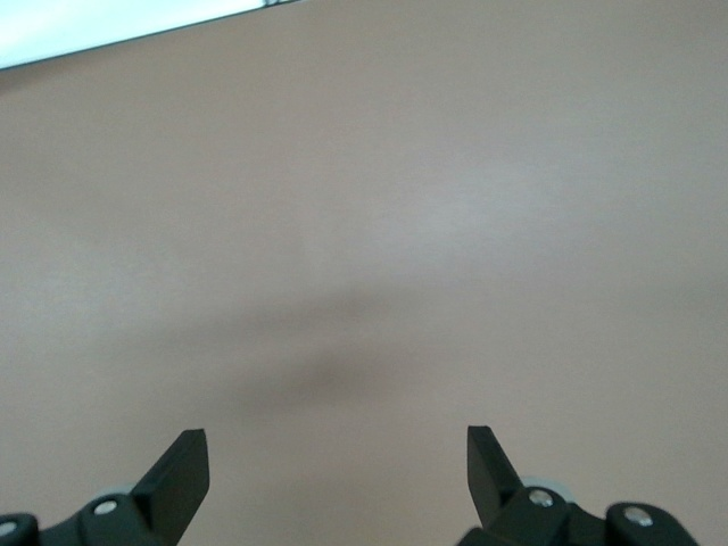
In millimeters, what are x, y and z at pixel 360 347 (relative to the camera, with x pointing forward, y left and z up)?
(508, 8, -84)

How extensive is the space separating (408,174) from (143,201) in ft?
1.04

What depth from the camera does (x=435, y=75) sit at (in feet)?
1.61

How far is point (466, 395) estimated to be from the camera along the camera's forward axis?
0.50 meters

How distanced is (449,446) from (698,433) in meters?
0.27

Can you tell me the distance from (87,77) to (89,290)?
0.26 metres

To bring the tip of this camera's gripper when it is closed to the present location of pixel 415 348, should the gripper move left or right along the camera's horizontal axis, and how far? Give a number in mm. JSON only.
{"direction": "right", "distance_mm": 67}

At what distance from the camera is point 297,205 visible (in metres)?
0.51

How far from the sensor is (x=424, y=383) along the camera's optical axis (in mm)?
503

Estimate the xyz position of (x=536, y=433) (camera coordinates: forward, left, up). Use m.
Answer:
(0.492, -0.190, -0.179)

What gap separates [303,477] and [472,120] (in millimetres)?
455

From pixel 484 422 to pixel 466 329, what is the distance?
0.11 metres

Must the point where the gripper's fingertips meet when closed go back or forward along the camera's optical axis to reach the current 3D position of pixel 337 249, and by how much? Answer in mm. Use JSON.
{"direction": "forward", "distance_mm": 342}

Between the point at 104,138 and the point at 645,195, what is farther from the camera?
the point at 104,138

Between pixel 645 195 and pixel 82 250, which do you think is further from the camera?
pixel 82 250

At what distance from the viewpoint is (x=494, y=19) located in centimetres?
48.3

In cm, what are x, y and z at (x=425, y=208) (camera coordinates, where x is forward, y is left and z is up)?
(49.6, -6.6, 7.4)

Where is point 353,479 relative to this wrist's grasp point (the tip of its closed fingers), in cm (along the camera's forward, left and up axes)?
(34.9, 0.5, -18.0)

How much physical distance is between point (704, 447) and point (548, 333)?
8.16 inches

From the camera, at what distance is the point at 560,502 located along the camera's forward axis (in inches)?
4.04

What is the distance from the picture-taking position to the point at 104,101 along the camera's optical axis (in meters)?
0.52

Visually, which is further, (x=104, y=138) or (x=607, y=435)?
(x=104, y=138)

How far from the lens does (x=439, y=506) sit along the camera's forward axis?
0.50 m

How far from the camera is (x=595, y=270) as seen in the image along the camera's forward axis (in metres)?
0.49

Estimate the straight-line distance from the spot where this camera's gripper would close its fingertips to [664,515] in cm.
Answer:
10.3
